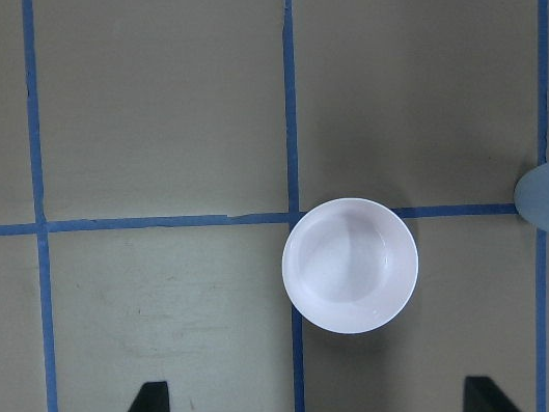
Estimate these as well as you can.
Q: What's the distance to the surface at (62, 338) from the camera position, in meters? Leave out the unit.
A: 0.463
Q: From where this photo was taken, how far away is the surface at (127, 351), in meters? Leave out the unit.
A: 0.464
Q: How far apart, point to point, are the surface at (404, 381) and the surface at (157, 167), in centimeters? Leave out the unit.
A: 31.8
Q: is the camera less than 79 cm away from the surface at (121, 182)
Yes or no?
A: yes
